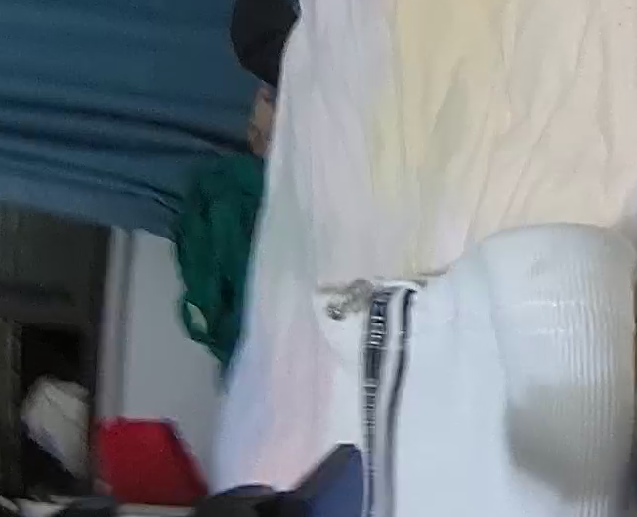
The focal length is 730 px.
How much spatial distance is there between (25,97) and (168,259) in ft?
1.859

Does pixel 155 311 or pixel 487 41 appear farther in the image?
pixel 155 311

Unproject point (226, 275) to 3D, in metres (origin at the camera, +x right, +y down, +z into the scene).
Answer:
(-0.190, 0.032, 1.483)

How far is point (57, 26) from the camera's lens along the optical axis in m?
1.735

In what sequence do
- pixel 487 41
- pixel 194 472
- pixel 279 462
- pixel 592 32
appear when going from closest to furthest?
pixel 592 32
pixel 487 41
pixel 279 462
pixel 194 472

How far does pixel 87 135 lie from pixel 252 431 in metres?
1.337

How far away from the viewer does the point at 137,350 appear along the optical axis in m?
1.893

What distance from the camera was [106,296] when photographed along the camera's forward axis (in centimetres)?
187.2

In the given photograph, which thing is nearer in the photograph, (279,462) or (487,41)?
(487,41)

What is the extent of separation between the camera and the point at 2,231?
194.7 cm

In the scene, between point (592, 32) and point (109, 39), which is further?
point (109, 39)

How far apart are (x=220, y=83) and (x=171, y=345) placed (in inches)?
26.81

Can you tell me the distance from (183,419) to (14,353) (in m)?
0.642

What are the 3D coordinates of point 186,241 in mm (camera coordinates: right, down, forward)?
(-301, -39, 1628)

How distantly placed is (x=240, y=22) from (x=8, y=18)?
2.321 feet

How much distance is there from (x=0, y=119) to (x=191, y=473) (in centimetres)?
97.3

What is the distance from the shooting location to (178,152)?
1806 millimetres

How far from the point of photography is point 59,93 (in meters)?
1.729

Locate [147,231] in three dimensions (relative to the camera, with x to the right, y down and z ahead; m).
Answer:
(-0.432, -0.070, 1.789)

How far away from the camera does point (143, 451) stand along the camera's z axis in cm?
153.1

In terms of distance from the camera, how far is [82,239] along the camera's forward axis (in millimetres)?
1983

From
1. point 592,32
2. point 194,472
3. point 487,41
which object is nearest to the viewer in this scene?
point 592,32

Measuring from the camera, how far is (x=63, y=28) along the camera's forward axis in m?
1.737
